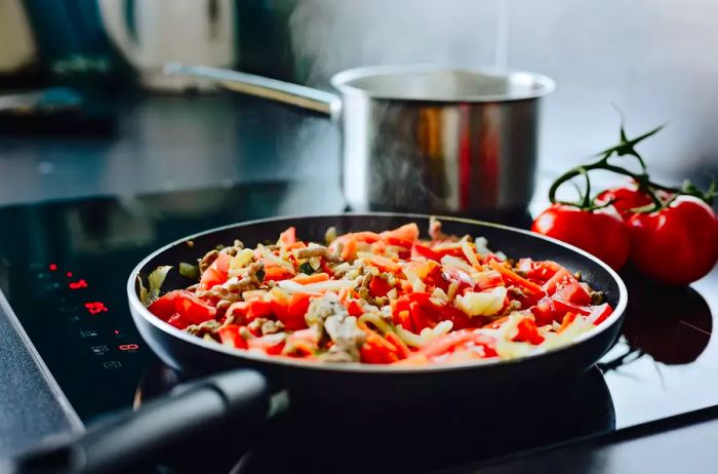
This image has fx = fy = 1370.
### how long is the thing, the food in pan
249 millimetres

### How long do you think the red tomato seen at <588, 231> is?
63 millimetres

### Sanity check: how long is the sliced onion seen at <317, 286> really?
44 millimetres

